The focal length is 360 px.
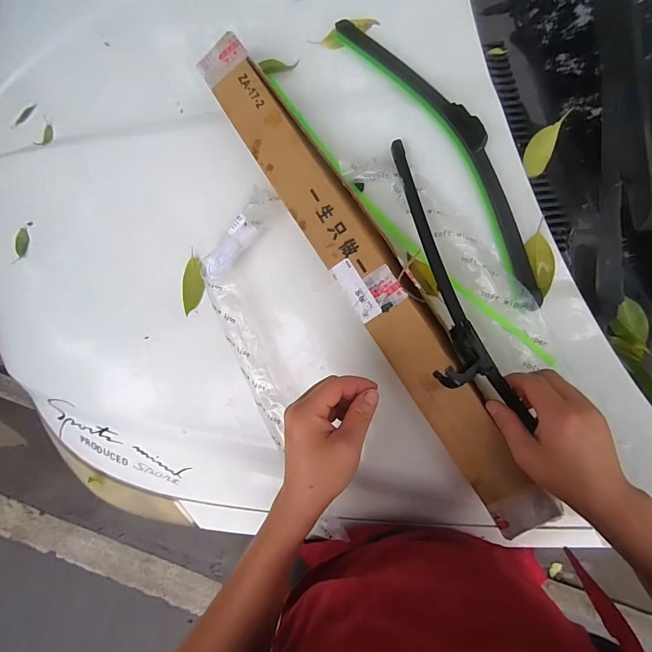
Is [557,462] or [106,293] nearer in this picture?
[557,462]

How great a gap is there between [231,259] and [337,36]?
335mm

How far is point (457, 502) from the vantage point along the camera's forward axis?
44.2 cm

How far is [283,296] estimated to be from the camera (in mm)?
479

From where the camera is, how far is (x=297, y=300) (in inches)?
18.88

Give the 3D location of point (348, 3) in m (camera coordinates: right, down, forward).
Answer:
(0.032, -0.448, 0.499)

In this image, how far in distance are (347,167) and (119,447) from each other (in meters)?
0.586

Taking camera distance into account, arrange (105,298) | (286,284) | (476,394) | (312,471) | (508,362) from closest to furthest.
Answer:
(312,471)
(476,394)
(508,362)
(286,284)
(105,298)

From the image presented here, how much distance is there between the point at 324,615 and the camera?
295 mm

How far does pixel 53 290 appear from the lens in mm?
729

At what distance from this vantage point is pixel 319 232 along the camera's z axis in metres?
0.428

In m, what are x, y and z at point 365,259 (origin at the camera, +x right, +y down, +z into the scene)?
(0.046, -0.077, 0.416)

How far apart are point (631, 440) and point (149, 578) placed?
174.6 cm

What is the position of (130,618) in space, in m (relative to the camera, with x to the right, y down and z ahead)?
(-0.853, 1.275, 1.568)

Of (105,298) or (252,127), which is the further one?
(105,298)

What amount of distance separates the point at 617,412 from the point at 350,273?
345 mm

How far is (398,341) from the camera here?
40.6cm

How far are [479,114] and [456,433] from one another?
14.76 inches

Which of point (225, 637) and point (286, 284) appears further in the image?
point (286, 284)

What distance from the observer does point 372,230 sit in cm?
41.9

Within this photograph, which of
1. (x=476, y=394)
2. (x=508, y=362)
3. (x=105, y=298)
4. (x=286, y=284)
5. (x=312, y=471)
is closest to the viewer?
(x=312, y=471)

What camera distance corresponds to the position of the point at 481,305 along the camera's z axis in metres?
0.411

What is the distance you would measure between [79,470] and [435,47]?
90.7 centimetres
